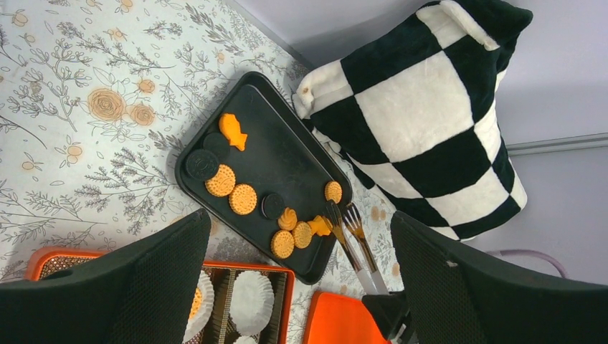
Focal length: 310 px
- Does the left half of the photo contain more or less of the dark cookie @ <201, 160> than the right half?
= more
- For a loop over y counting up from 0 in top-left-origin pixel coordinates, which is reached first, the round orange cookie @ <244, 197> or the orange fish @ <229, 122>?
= the orange fish
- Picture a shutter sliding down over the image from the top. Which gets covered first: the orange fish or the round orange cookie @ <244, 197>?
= the orange fish
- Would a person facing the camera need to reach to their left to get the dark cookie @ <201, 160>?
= no
